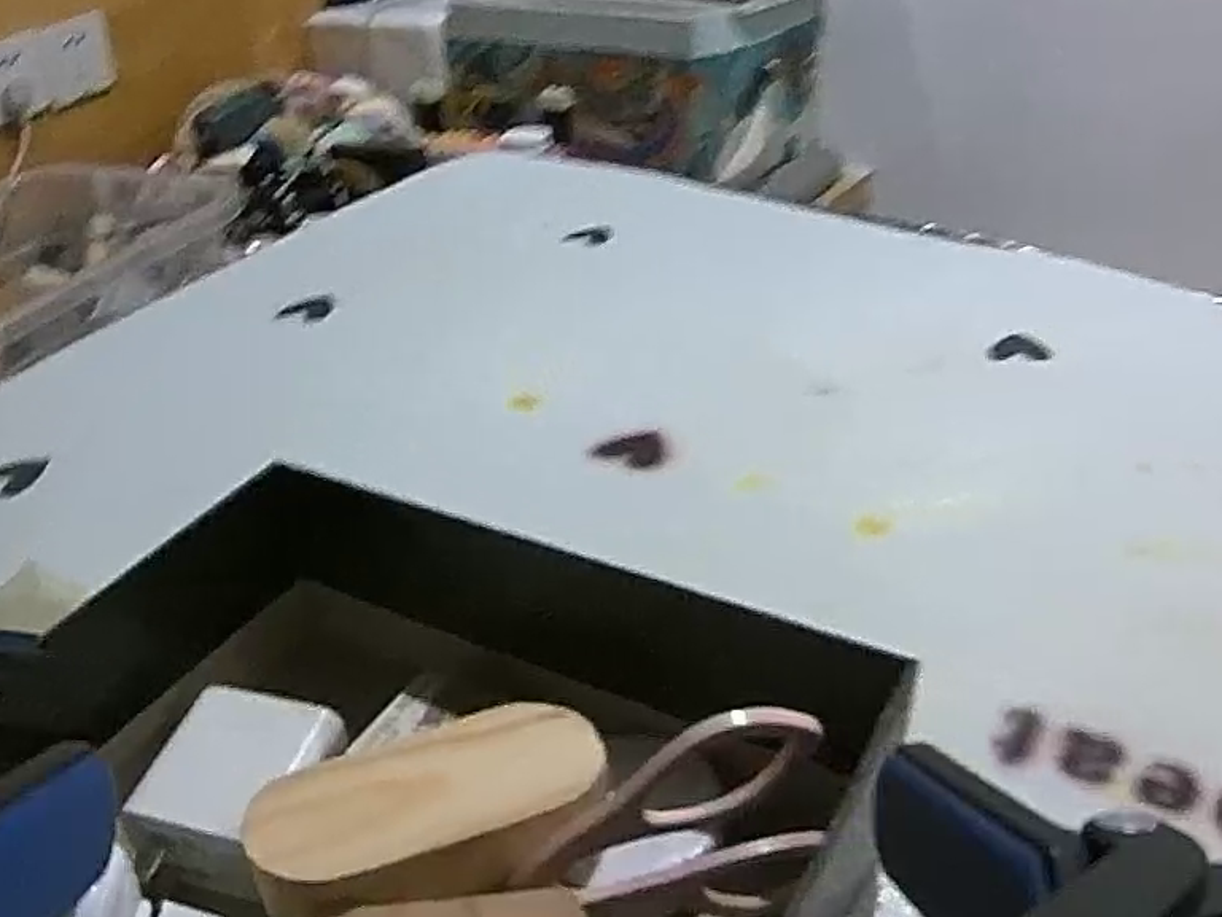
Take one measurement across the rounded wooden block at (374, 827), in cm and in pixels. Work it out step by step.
Actual span ≈ 8.5 cm
Edges: (245, 857), (610, 773)
Span in the image = √((610 − 245)² + (857 − 773)²) = 375 px
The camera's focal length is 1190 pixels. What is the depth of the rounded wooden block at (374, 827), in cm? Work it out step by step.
Distance from the camera = focal length × actual span / span in the image = 1190 × 8.5 / 375 = 27.0 cm
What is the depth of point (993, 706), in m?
0.330
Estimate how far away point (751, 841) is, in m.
0.263
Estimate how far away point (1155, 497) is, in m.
0.405
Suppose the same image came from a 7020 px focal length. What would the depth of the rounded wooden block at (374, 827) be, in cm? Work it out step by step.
Distance from the camera = focal length × actual span / span in the image = 7020 × 8.5 / 375 = 159.1 cm
